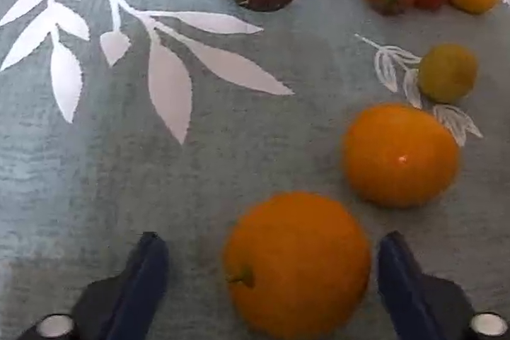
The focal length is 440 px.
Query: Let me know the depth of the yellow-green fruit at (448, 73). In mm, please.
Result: Around 181 mm
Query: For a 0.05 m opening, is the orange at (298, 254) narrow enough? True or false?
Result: True
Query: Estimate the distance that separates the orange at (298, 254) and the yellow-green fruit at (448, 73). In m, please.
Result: Around 0.122 m
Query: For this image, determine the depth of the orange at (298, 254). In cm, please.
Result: Around 10.0 cm
